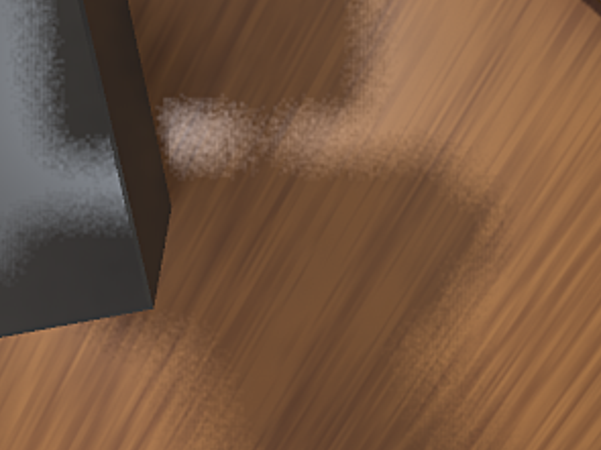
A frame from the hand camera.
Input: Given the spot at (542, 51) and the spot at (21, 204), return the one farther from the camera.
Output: the spot at (542, 51)
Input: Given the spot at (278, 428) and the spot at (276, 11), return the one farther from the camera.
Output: the spot at (278, 428)
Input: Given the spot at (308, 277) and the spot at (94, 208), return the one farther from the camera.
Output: the spot at (308, 277)
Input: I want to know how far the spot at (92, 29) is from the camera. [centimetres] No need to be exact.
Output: roughly 12cm
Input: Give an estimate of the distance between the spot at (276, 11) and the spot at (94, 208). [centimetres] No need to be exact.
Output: roughly 11cm
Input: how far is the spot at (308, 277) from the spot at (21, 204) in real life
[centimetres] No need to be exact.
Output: roughly 13cm
